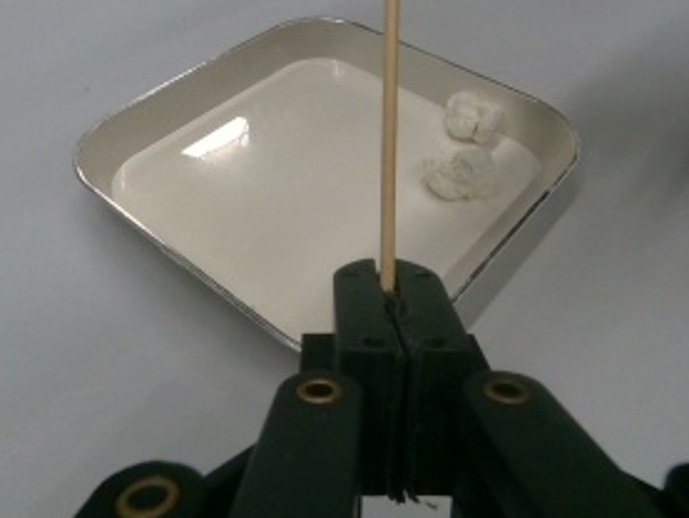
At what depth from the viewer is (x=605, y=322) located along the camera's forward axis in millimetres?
177

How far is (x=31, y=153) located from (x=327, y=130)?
12.5 centimetres

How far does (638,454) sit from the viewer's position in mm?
149

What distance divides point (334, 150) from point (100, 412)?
13.4 cm

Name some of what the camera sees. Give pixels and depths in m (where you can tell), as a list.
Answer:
- wooden skewer (391,125)
- steel tray (175,113): 0.228 m

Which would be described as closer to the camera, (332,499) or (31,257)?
(332,499)

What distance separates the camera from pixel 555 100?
0.26 meters

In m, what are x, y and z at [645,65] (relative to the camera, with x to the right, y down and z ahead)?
(0.152, -0.098, 0.280)

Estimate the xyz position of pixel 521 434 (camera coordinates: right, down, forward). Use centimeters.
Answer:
(2.0, 2.0, 6.0)

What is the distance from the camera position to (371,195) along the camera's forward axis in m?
0.21

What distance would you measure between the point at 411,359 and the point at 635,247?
0.16 meters

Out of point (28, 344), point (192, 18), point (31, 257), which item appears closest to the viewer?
point (28, 344)

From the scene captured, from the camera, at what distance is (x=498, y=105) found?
23.1 centimetres

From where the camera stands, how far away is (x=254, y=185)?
8.30 inches

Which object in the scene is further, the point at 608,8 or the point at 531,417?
the point at 608,8

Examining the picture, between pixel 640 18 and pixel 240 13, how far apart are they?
227 mm

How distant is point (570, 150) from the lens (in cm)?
20.7

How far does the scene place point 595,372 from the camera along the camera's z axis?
0.541 feet
